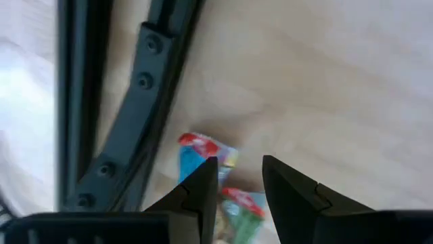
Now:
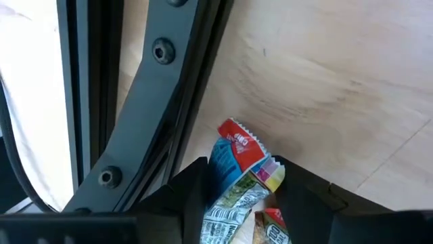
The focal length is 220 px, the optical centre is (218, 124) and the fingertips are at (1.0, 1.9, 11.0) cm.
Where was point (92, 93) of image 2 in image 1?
[85, 109]
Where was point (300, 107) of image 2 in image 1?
[238, 114]
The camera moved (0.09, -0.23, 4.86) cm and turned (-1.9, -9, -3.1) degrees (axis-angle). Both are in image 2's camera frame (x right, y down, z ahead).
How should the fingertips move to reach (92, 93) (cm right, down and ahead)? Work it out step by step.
Match in image 1: (85, 109)
Lens distortion: small
Corrected for the turn = (85, 109) rotated by (1.9, 9, 3.1) degrees = (129, 97)
Parallax in x = 129 − 92 = 37 px
Pixels from centre = 129 − 218 = -89 px
Depth = (focal length × move right − pixels from centre × move ahead) ÷ parallax = (220 × 0.09 − (-89) × 4.86) ÷ 37 = (19.8 − (-432.54)) ÷ 37 = 452.34 ÷ 37 = 12.2 cm
Right of the camera = (x − centre x) × depth ÷ focal length = (92 − 218) × 12.2 ÷ 220 = -7.0 cm
Down from the camera = (y − centre y) × depth ÷ focal length = (93 − 124) × 12.2 ÷ 220 = -1.7 cm
From the fingertips = (right, down, depth) − fingertips = (-7.0, -1.7, 12.2) − (1.0, 1.9, 11.0) = (-8.0, -3.6, 1.2) cm
Between the fingers? no
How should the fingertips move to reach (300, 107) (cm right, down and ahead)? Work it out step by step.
Match in image 1: (238, 114)
Lens distortion: small
Corrected for the turn = (238, 114) rotated by (1.9, 9, 3.1) degrees = (274, 108)
Parallax in x = 274 − 300 = -26 px
Pixels from centre = 274 − 218 = 56 px
Depth = (focal length × move right − pixels from centre × move ahead) ÷ parallax = (220 × 0.09 − 56 × 4.86) ÷ (-26) = (19.8 − 272.16) ÷ (-26) = -252.36 ÷ (-26) = 9.7 cm
Right of the camera = (x − centre x) × depth ÷ focal length = (300 − 218) × 9.7 ÷ 220 = 3.6 cm
Down from the camera = (y − centre y) × depth ÷ focal length = (107 − 124) × 9.7 ÷ 220 = -0.7 cm
From the fingertips = (right, down, depth) − fingertips = (3.6, -0.7, 9.7) − (1.0, 1.9, 11.0) = (2.6, -2.6, -1.3) cm
Between the fingers? no
